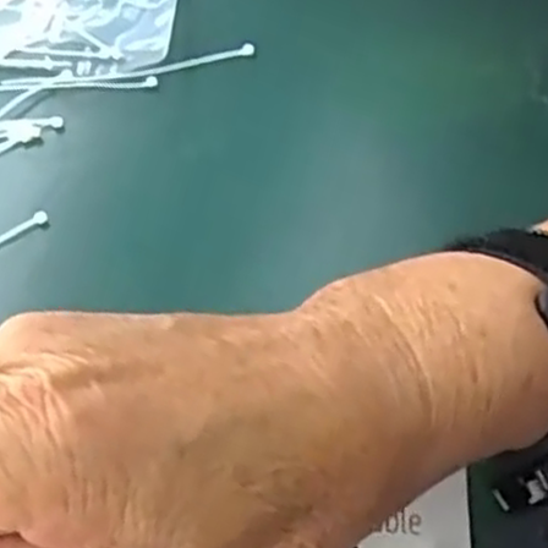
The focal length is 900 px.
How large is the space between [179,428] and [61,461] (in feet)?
0.077

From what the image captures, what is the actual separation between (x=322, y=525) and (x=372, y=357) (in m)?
0.039

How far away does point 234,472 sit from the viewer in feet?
0.573

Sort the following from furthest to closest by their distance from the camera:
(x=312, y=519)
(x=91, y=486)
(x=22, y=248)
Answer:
(x=22, y=248) > (x=312, y=519) > (x=91, y=486)

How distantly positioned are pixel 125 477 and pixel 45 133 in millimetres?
269

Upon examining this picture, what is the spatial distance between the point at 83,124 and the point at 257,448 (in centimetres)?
26.2

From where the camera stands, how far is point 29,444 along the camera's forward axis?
159mm

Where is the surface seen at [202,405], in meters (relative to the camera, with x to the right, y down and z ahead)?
(-0.014, 0.026, 0.177)

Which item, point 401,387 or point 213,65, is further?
point 213,65

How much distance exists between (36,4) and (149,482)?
343mm

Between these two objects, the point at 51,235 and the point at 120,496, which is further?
the point at 51,235

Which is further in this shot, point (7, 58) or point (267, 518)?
point (7, 58)

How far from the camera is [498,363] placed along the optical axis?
0.703ft

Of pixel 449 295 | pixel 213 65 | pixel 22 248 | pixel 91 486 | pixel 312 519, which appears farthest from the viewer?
pixel 213 65

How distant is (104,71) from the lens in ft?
1.383

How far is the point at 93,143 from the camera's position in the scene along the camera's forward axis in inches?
15.75

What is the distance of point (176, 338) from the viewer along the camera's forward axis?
191mm

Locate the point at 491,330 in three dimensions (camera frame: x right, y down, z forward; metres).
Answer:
(0.052, 0.014, 0.219)

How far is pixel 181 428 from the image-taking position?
0.562 ft

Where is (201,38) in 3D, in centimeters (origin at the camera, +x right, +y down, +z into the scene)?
(-3.5, -11.4, 43.6)

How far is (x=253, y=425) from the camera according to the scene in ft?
0.591

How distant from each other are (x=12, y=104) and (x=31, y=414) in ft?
0.927

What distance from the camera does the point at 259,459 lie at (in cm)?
17.9
